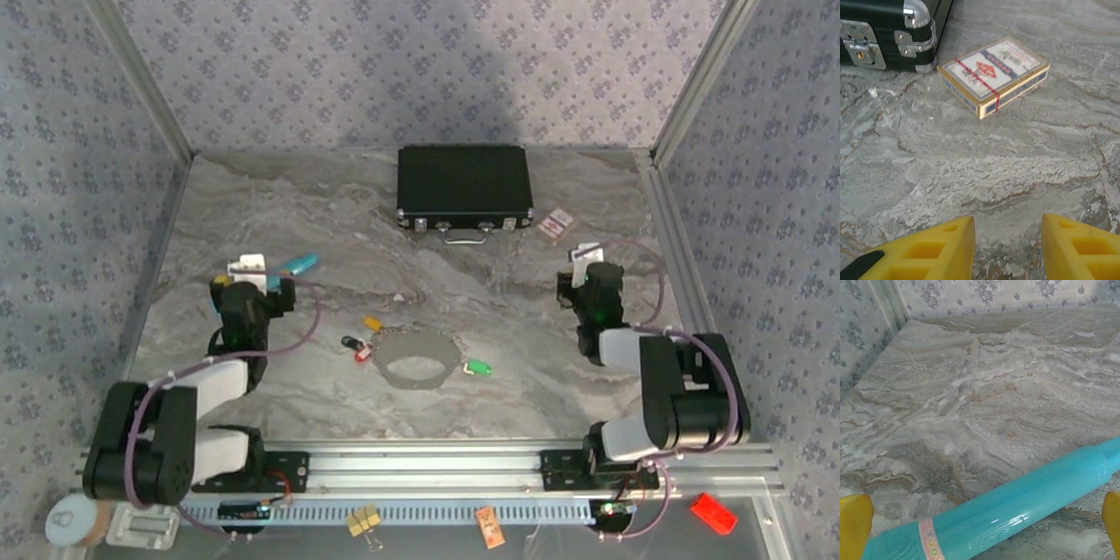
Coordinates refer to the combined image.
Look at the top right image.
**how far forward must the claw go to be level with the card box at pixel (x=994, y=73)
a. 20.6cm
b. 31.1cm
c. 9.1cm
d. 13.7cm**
d.

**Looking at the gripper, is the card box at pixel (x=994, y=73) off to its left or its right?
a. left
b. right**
a.

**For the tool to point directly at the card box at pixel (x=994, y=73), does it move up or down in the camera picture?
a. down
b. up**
b.

